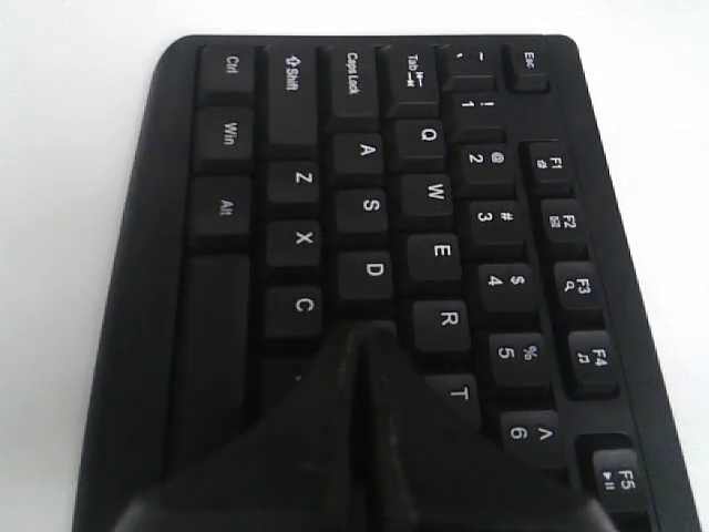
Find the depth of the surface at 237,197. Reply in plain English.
The depth is 15.1cm.
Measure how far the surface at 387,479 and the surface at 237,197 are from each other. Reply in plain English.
Straight line: 10.5cm.
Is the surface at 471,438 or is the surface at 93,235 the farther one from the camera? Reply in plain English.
The surface at 93,235, it's more distant.
